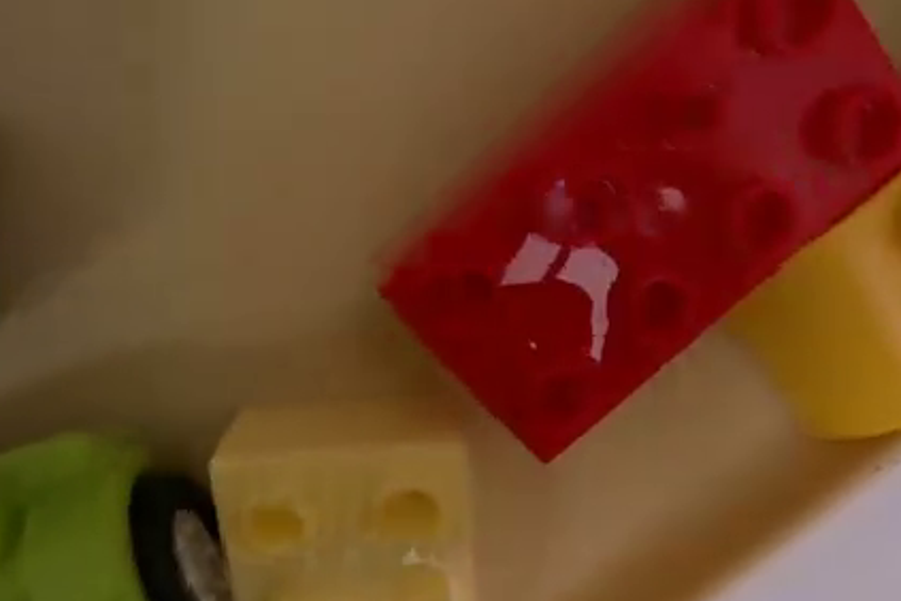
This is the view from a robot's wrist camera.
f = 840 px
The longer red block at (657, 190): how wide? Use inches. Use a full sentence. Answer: In reality, the longer red block at (657, 190) is 1.2 in wide.
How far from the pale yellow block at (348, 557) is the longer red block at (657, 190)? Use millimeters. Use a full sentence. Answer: The vector from the longer red block at (657, 190) to the pale yellow block at (348, 557) has a length of 61 mm.
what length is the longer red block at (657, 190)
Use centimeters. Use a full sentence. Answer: Judging from the image, the longer red block at (657, 190) is about 6.4 cm long.
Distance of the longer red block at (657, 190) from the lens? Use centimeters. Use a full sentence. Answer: From the lens, the longer red block at (657, 190) is about 9.9 cm away.
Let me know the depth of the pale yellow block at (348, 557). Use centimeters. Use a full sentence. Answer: The pale yellow block at (348, 557) is at a depth of 11.0 cm.
